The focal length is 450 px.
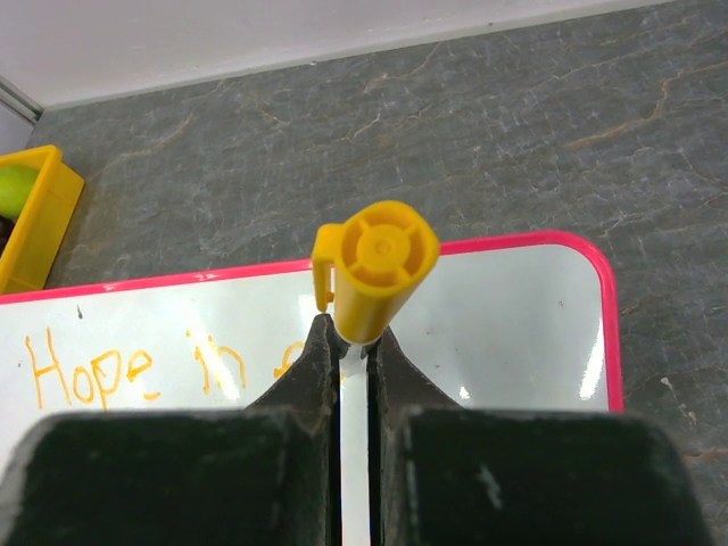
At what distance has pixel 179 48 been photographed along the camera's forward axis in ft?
2.049

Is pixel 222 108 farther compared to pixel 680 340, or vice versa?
pixel 222 108

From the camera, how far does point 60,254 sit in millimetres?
581

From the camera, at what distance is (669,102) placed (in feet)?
1.278

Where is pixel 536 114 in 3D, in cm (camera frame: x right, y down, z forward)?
(16.9, -15.5, 43.0)

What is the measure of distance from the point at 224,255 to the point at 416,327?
33.4 cm

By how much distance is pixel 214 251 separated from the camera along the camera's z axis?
1.620 feet

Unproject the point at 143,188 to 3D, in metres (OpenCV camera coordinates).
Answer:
(-0.287, -0.112, 0.581)

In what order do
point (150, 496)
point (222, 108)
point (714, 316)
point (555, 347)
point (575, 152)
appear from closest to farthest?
point (150, 496) < point (555, 347) < point (714, 316) < point (575, 152) < point (222, 108)

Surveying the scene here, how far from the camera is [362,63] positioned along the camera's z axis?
54.3 centimetres

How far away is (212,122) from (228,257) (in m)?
0.220

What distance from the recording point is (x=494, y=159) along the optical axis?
16.72 inches

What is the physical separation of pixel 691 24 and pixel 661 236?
9.05 inches

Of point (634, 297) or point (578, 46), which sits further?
point (578, 46)

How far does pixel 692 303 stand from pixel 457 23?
0.395 meters

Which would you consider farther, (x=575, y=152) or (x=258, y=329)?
(x=575, y=152)

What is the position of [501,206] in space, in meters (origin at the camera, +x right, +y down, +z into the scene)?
(0.126, -0.061, 0.403)

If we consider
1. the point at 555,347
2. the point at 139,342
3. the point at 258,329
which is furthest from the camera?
the point at 139,342

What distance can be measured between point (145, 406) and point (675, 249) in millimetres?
387

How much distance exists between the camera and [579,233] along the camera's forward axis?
36.8 cm

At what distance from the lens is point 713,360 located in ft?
0.993

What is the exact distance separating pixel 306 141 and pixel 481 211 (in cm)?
22.8

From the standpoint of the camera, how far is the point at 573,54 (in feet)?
1.464
